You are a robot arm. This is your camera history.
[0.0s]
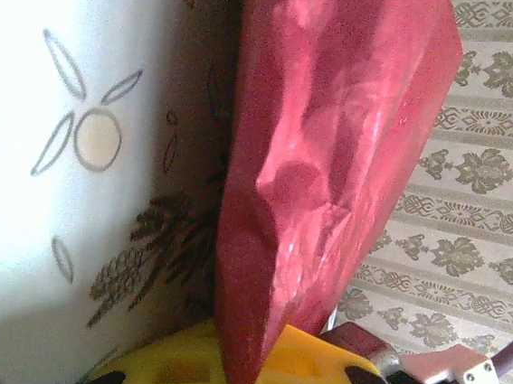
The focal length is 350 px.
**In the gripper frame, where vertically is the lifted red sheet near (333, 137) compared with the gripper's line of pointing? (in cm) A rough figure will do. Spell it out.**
Up: six centimetres.

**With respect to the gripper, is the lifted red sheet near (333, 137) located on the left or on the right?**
Right.

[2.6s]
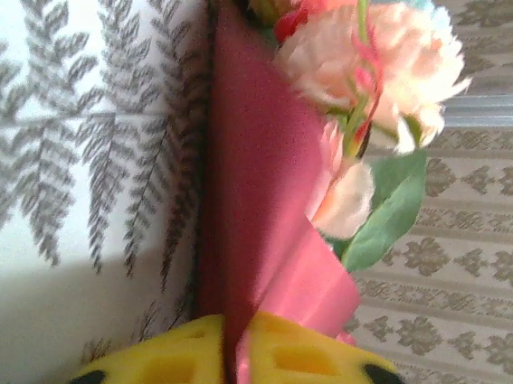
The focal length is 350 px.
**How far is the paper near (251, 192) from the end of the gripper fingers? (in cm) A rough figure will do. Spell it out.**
Four centimetres.

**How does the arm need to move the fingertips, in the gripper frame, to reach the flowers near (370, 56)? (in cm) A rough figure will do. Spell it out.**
Right: four centimetres / up: six centimetres / forward: five centimetres.

